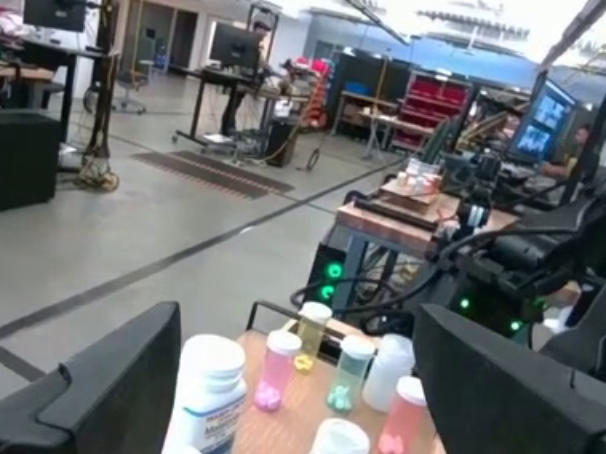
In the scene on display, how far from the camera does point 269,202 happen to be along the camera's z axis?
4.788 m

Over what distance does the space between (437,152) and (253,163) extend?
10.954 feet

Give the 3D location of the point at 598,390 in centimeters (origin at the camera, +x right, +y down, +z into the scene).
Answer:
(3.9, 2.2, 7.2)

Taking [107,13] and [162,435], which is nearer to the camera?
[162,435]

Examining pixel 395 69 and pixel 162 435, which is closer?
pixel 162 435

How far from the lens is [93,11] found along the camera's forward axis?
4.099m

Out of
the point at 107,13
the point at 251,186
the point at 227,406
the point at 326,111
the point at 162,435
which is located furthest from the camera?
the point at 326,111

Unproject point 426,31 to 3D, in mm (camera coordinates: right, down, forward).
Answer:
(1157, -1859, 5057)

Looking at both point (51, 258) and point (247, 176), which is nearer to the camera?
point (51, 258)

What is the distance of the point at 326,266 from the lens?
96.94 inches

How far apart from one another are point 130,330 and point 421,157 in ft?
8.621

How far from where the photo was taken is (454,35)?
5.001 m

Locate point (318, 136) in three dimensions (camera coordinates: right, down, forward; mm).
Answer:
(165, -1005, 5839)

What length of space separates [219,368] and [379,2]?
5.332 meters

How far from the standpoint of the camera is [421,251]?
1.740 meters

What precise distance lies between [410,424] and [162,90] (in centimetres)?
594.3

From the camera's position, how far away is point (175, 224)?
3627 millimetres

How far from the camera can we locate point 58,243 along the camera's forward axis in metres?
2.830

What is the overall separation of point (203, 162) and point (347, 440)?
5.182 metres

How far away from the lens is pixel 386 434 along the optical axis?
1.326 feet

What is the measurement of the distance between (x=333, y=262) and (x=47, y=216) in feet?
6.283

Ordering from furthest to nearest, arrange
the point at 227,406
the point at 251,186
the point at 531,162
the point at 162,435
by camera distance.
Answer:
the point at 251,186 → the point at 531,162 → the point at 227,406 → the point at 162,435

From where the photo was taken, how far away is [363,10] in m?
5.081
